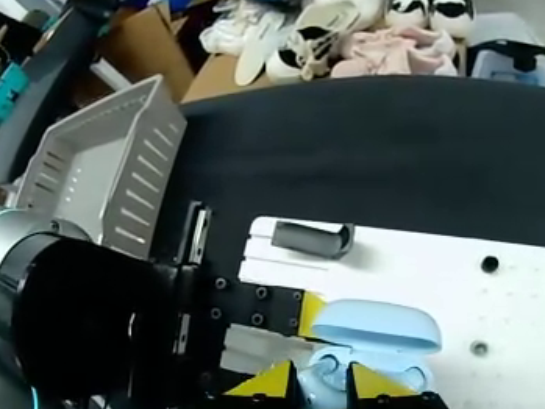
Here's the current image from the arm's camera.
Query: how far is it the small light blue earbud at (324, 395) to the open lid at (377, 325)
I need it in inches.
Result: Somewhere around 1.2 inches.
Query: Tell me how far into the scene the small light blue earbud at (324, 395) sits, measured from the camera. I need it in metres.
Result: The camera is 0.100 metres from the small light blue earbud at (324, 395).
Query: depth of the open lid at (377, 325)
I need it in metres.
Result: I'd say 0.109 metres.
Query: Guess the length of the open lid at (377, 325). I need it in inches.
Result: I'd say 1.7 inches.
